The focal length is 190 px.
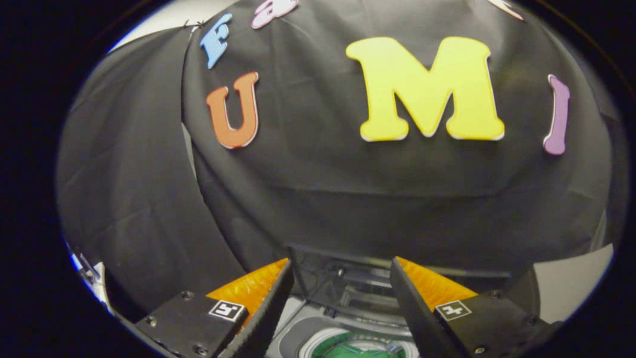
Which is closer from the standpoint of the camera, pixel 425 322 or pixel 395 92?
pixel 425 322

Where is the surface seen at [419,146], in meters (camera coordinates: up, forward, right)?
(0.094, 0.415, 0.241)

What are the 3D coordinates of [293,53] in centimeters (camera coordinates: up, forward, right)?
(42.0, 44.4, -8.9)

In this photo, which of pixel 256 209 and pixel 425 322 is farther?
pixel 256 209

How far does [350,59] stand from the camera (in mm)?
391

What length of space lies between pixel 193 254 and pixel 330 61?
110.0cm

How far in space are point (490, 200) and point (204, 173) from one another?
1.149 metres

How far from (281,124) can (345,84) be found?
24.1cm

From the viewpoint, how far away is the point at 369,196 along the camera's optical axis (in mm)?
533

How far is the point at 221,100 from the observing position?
667mm

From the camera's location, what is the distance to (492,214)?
14.54 inches

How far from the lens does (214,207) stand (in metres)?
0.895

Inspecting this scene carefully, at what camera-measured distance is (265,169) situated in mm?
684

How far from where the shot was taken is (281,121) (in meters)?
0.570

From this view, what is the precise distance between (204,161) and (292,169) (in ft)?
1.726

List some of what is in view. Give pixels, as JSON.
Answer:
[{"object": "small top-loading washing machine", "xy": [309, 340]}]

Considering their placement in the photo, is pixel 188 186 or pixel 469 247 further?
pixel 188 186

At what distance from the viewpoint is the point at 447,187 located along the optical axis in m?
0.416
